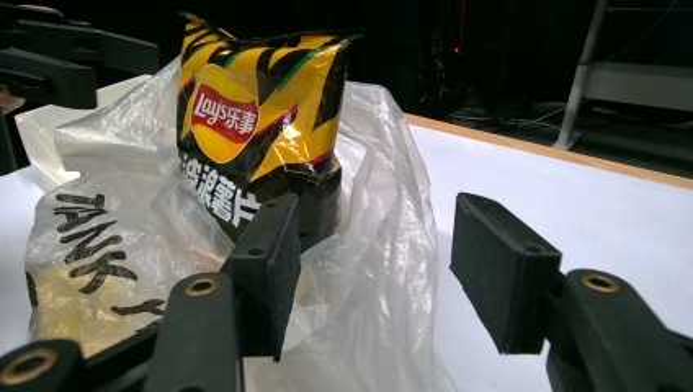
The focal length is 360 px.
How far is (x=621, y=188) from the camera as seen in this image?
1.152 feet

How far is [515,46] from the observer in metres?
1.758

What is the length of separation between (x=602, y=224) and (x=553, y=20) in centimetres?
176.7

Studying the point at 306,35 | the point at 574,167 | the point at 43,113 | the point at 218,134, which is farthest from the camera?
the point at 43,113

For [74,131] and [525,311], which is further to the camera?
[74,131]

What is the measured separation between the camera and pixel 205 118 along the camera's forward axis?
0.694 ft

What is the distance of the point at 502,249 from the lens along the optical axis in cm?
7.4

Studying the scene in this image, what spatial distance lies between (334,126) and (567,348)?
0.116m

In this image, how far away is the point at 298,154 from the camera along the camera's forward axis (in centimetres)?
16.4

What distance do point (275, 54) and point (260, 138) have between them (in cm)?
4.2

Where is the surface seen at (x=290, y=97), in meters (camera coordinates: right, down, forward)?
(-0.026, -0.046, 0.164)

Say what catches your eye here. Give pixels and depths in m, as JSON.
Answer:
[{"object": "crisps", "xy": [245, 123], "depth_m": 0.192}]

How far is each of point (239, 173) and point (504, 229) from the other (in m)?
0.145

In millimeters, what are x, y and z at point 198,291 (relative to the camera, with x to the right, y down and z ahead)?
(-27, 18, 65)

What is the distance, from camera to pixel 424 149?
0.450 m

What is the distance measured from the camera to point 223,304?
2.38 inches

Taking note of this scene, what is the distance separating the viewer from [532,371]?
22.1 centimetres

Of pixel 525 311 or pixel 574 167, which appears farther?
pixel 574 167
